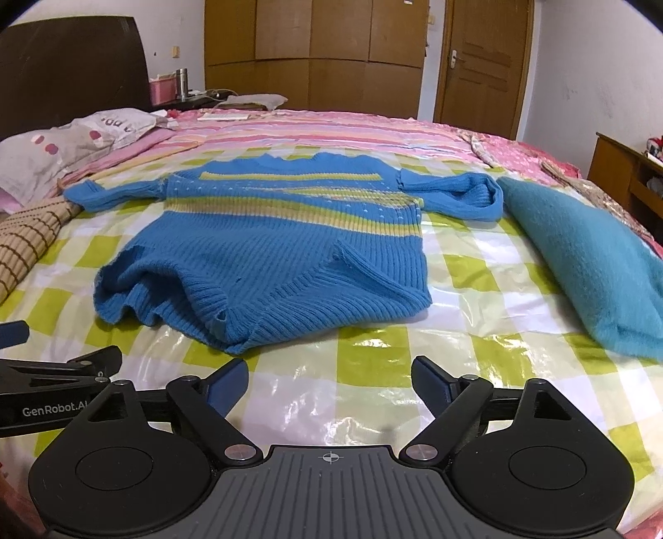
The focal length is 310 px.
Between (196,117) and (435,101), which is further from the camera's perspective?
(435,101)

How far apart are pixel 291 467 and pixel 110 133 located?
958mm

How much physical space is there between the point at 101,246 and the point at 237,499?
388 mm

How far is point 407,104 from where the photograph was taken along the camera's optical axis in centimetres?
198.3

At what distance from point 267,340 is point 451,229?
0.268 m

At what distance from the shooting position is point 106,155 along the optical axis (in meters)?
0.612

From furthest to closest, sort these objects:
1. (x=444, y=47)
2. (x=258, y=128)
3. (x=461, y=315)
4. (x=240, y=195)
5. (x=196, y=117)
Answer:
1. (x=444, y=47)
2. (x=196, y=117)
3. (x=258, y=128)
4. (x=240, y=195)
5. (x=461, y=315)

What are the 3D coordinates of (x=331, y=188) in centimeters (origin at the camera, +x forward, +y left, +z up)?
(40.4, 0.1, 13.2)

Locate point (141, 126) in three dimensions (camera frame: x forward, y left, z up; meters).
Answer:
(0.720, 0.583, 0.489)

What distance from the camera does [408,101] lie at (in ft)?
6.463

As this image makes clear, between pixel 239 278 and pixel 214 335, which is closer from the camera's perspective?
pixel 214 335

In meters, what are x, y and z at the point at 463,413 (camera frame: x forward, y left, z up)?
(0.069, -0.033, -0.032)

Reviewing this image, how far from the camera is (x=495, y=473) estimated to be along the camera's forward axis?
0.046 m

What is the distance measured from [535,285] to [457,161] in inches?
18.18

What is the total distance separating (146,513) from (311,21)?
2.469m

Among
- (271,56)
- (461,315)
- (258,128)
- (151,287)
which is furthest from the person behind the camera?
(271,56)

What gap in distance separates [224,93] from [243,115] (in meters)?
0.650

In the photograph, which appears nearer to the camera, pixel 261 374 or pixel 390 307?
pixel 261 374

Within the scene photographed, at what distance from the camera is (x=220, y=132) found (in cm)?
83.5

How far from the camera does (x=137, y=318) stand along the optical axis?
22.4 cm

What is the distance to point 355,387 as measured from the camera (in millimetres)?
195

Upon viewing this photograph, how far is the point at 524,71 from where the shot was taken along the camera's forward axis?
1985 mm

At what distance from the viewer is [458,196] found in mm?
427
